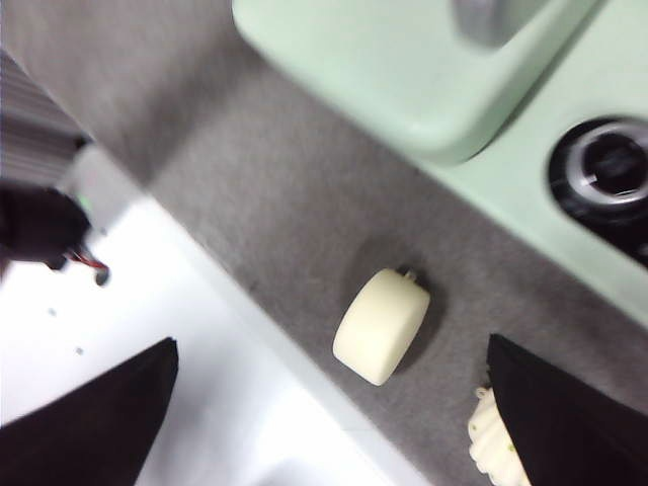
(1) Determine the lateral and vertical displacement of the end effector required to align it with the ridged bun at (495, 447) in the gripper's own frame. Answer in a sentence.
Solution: Move 82 mm to the right and 110 mm down to align with the ridged bun at (495, 447).
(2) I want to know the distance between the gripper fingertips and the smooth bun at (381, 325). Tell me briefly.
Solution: About 127 mm from the smooth bun at (381, 325).
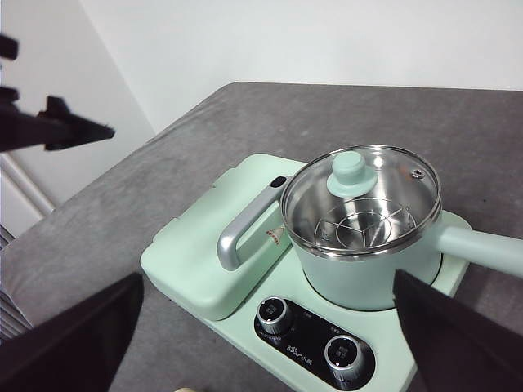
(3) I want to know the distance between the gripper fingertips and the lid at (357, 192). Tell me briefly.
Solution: About 240 mm from the lid at (357, 192).
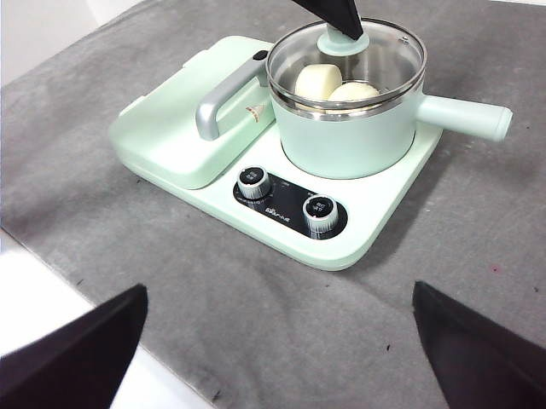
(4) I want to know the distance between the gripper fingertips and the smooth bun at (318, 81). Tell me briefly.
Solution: About 324 mm from the smooth bun at (318, 81).
